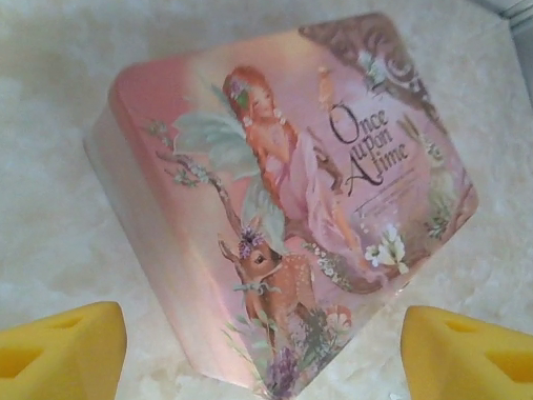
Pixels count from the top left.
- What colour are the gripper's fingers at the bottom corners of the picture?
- The gripper's fingers are yellow.
- What is the distance between the camera and the pink tin at (288, 193)?
- 228mm
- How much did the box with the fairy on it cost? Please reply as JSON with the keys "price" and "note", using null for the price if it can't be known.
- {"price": null, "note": "The photo doesn't show what the box cost, so I can't tell."}
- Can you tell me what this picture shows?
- A pink box decorated with a fairy, a fawn and the words "Once upon A time" sits on a pale, mottled surface, with two yellow gripper fingers at the bottom edges of the view.
- Width across the pink tin at (288, 193), please.
- 176mm
